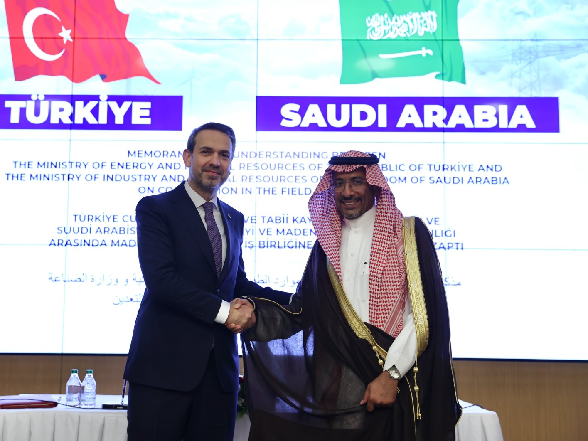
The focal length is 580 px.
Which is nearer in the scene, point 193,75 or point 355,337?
point 355,337

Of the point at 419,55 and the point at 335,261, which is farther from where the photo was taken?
the point at 419,55

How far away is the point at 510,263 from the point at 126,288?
2481 mm

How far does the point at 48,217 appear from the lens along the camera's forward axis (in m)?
3.76

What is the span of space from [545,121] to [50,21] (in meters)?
3.37

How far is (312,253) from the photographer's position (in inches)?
98.6

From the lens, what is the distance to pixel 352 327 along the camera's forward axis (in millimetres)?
2222

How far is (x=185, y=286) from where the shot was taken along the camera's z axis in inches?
89.0

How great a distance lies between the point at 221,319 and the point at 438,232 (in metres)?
1.96

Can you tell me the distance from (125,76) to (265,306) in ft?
7.17

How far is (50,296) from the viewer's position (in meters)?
3.72

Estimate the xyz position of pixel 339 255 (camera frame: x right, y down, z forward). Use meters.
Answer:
(0.19, 0.15, 2.43)

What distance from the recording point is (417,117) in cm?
382

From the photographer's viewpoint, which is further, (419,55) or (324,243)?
(419,55)

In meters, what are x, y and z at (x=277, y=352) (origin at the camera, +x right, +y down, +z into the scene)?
(-0.07, 0.54, 2.34)

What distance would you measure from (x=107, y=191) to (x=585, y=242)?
3102 millimetres

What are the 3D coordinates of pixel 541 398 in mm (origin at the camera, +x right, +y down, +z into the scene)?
(1707, 1228, 4016)

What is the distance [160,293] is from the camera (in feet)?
7.45

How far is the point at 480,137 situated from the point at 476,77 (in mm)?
406

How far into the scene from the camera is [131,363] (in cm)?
228

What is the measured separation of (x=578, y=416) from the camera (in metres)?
4.02
